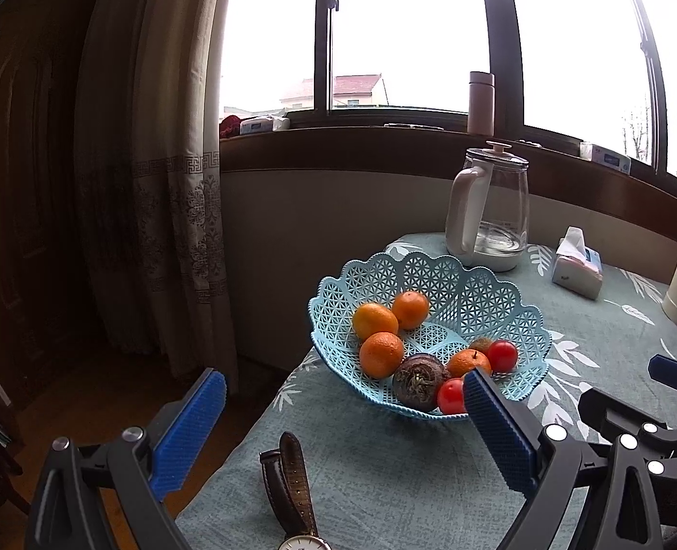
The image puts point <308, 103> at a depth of 81.0 cm.
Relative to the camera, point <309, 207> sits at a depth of 80.2 cm.
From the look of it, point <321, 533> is 12.4 cm from the camera.
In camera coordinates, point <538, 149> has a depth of 52.2 cm.
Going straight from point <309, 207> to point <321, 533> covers 76.0 cm.
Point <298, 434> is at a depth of 19.1 cm.
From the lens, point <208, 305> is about 89.4 cm away.
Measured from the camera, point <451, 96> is 68.6 cm away.
